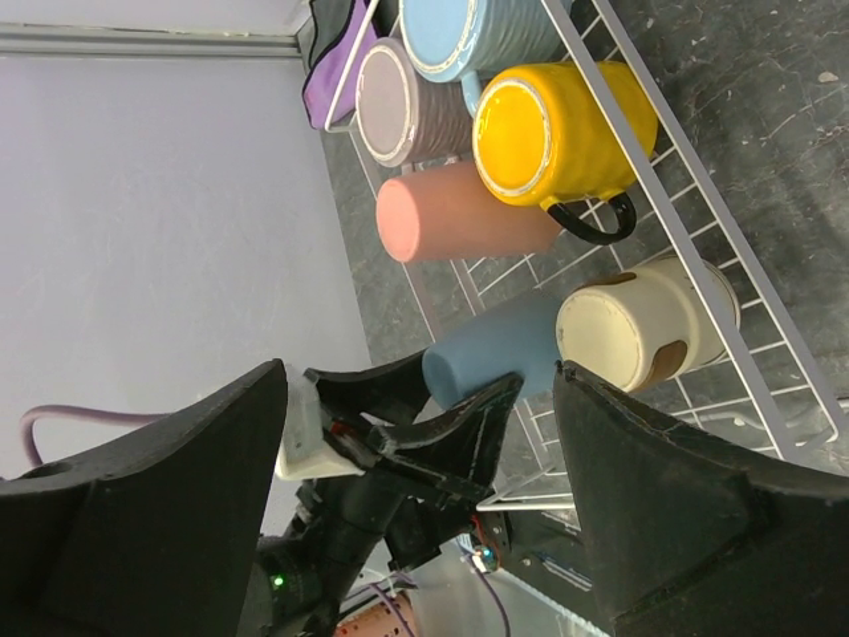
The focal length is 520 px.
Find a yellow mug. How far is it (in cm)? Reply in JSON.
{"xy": [547, 146], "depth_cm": 29.2}
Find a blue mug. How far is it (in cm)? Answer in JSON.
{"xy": [455, 39], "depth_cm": 33.6}
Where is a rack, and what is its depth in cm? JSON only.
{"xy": [764, 397], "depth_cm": 25.1}
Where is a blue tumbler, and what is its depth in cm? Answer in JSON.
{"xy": [508, 339], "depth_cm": 35.6}
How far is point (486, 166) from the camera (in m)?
0.34
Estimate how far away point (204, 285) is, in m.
0.85
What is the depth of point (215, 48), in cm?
84.2
